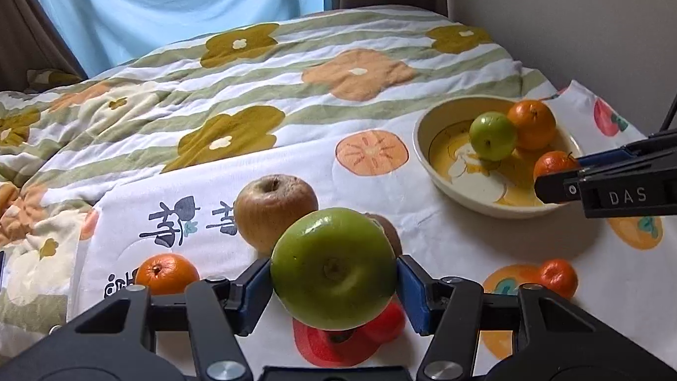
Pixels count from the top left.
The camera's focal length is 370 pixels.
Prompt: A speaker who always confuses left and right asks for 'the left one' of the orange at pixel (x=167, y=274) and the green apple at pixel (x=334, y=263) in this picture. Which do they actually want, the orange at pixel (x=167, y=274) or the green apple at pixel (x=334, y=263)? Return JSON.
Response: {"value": "the green apple"}

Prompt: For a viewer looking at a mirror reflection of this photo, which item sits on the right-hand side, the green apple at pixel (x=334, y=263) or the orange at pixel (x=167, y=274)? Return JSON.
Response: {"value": "the orange"}

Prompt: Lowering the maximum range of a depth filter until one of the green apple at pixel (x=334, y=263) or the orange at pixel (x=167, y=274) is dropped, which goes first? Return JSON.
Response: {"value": "the orange"}

